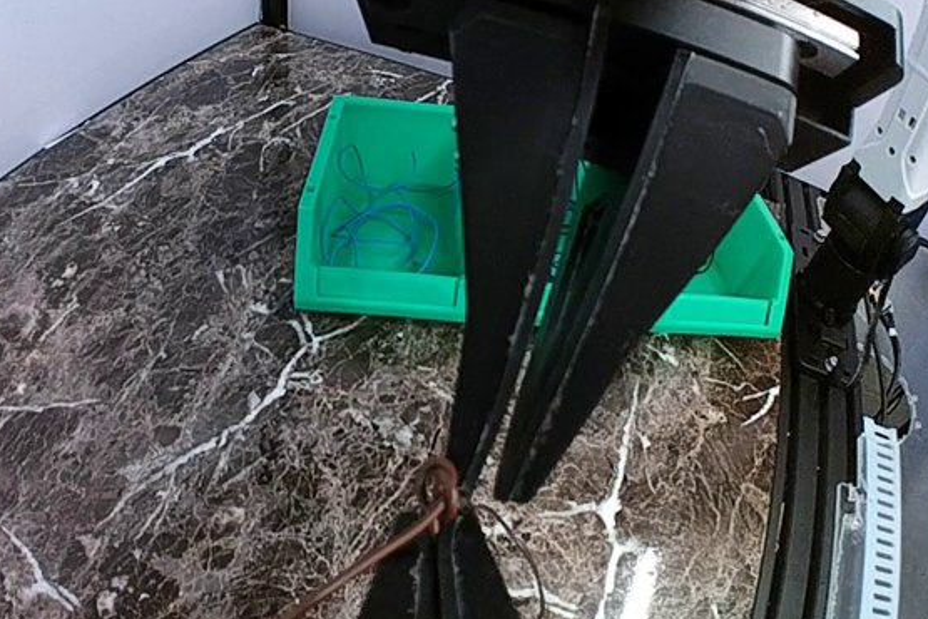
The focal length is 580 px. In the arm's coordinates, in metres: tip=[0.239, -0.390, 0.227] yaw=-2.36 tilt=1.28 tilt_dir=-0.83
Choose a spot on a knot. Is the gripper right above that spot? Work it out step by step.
Knot: pixel (440, 477)
Going straight down, the gripper lands at: (438, 532)
Gap right in the image ≈ -0.001 m
Gap up in the image ≈ 0.007 m
Image right, in the arm's axes = (cos(yaw), sin(yaw)) = (cos(-2.36), sin(-2.36)) = (-0.710, -0.704)
Image up, in the arm's axes = (-sin(yaw), cos(yaw)) = (0.704, -0.710)
Move = gap right × image right + gap up × image up = -0.001 × (-0.710, -0.704) + 0.007 × (0.704, -0.710) = (0.006, -0.004) m
Goal = tip + move = (0.239, -0.390) + (0.006, -0.004) = (0.245, -0.394) m
Distance to move = √(0.006² + (-0.004)²) = 0.007 m
Lined up (within 0.02 m)? 0.007 < 0.02, so yes
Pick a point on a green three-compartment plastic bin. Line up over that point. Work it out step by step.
Green three-compartment plastic bin: pixel (380, 238)
Going straight down, the gripper lands at: (438, 532)
Gap right in the image ≈ -0.015 m
Gap up in the image ≈ 0.302 m
Image right, in the arm's axes = (cos(yaw), sin(yaw)) = (cos(-2.36), sin(-2.36)) = (-0.710, -0.704)
Image up, in the arm's axes = (-sin(yaw), cos(yaw)) = (0.704, -0.710)
Move = gap right × image right + gap up × image up = -0.015 × (-0.710, -0.704) + 0.302 × (0.704, -0.710) = (0.223, -0.204) m
Goal = tip + move = (0.239, -0.390) + (0.223, -0.204) = (0.462, -0.594) m
Distance to move = √(0.223² + (-0.204)²) = 0.302 m
Lined up before the move (within 0.02 m)? 0.302 ≥ 0.02, so no
